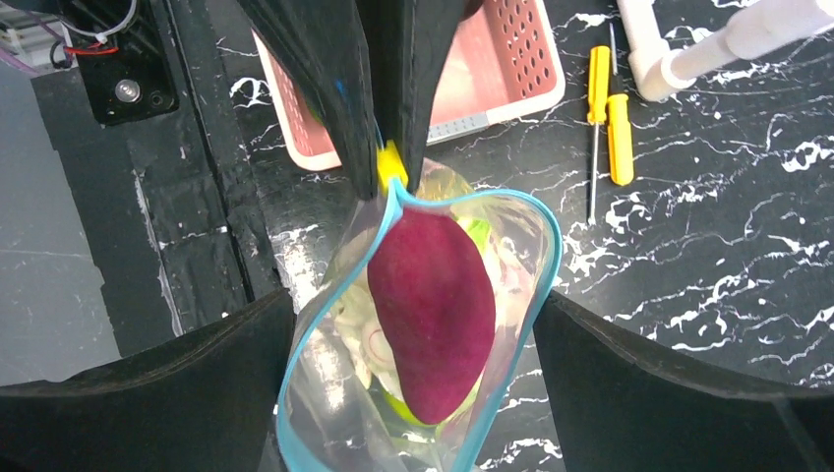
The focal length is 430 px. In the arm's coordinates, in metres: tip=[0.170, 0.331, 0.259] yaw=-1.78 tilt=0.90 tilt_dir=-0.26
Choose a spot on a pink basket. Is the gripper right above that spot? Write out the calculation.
Pink basket: at (502, 78)
Spot straight below the gripper: (410, 292)
Gap right in the image: about 0.097 m
Gap up in the image: about 0.171 m
Image right, in the arm's axes = (cos(yaw), sin(yaw)) = (cos(-1.78), sin(-1.78)) = (-0.208, -0.978)
Image up, in the arm's axes = (-sin(yaw), cos(yaw)) = (0.978, -0.208)
Move = gap right * image right + gap up * image up = 0.097 * (-0.208, -0.978) + 0.171 * (0.978, -0.208) = (0.147, -0.130) m
New position = tip + move = (0.170, 0.331) + (0.147, -0.130) = (0.317, 0.201) m
Length of the move = sqrt(0.147^2 + (-0.130)^2) = 0.196 m
Lined up (within 0.02 m)? 0.196 >= 0.02, so no
